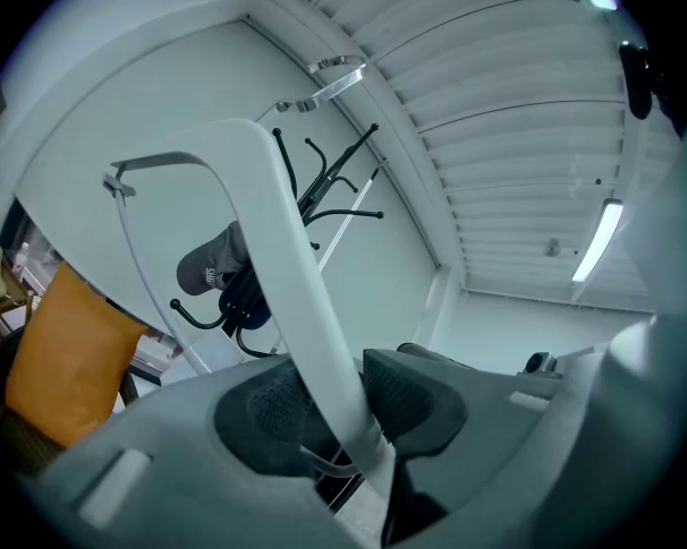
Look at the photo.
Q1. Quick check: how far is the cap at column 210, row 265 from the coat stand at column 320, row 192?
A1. That's roughly 34.7 cm.

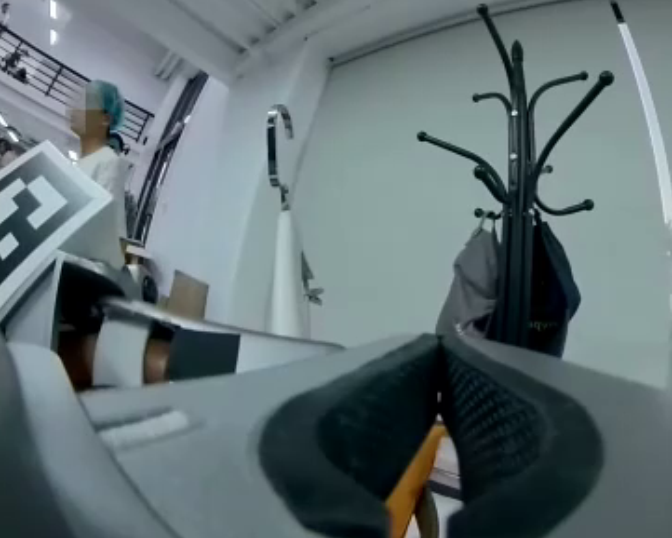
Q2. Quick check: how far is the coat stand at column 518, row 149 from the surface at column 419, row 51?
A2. That's roughly 124.8 cm.

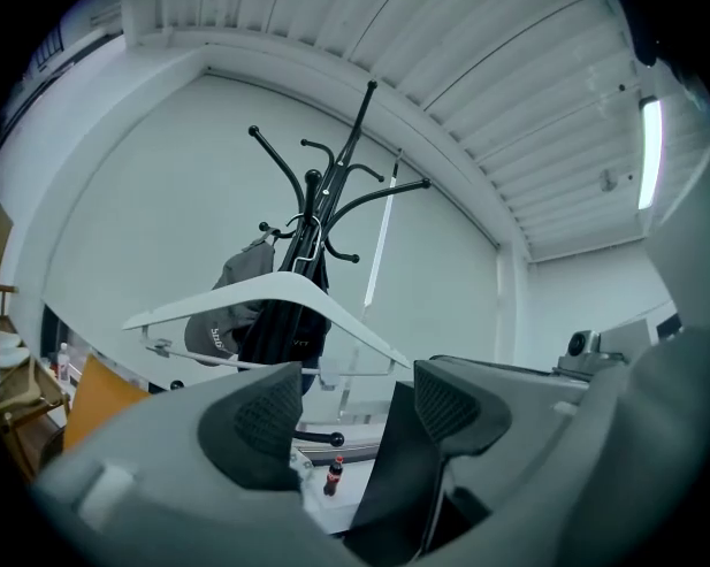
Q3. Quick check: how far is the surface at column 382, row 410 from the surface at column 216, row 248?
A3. That's roughly 111.9 cm.

